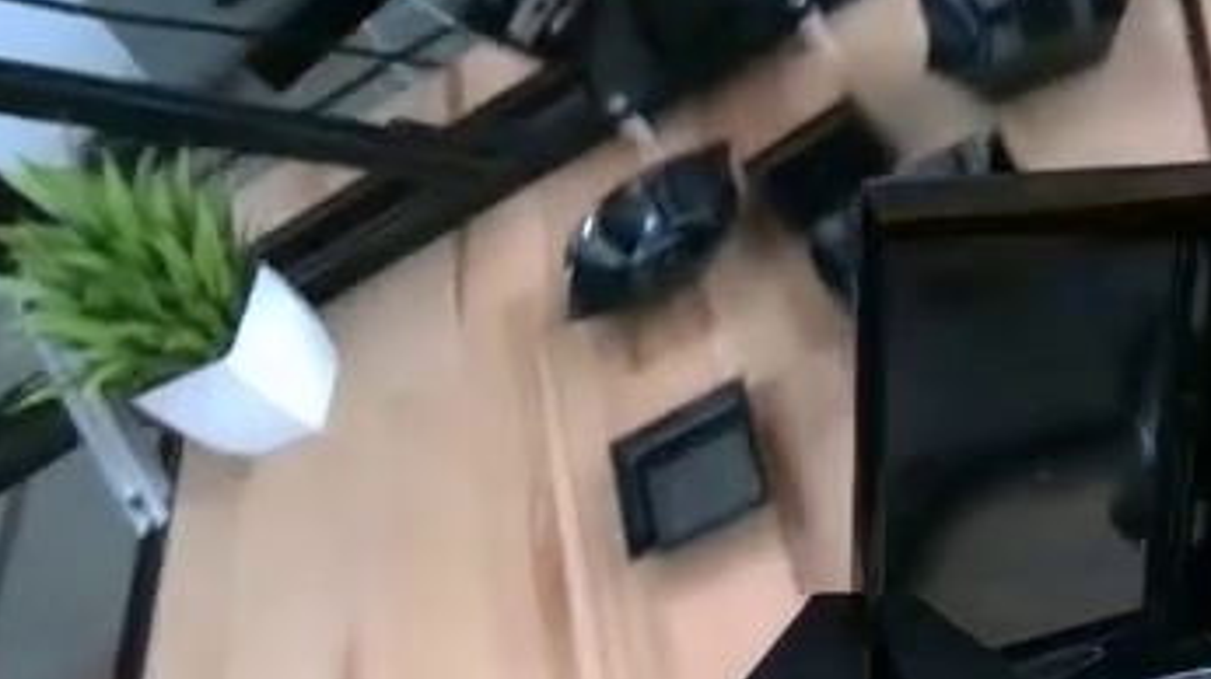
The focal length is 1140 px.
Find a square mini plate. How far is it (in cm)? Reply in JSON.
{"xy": [691, 463], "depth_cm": 44.3}
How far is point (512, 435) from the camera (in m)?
0.503
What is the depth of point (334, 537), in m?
0.520
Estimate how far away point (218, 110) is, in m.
0.568
